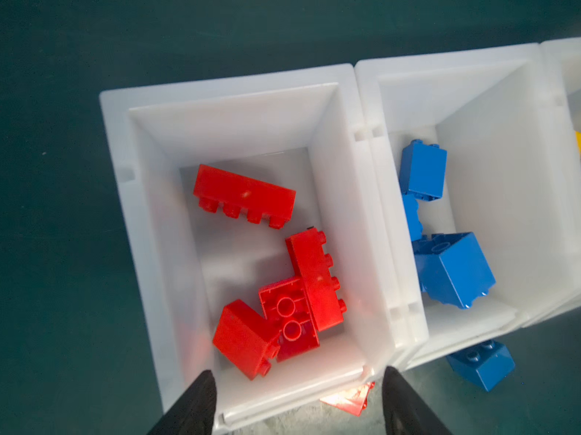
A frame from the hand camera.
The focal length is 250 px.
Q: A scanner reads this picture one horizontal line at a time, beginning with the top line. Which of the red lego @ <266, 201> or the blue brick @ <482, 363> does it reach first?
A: The red lego
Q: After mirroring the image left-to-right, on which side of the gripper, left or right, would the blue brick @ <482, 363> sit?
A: Left
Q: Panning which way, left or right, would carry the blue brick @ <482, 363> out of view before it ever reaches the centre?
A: Left
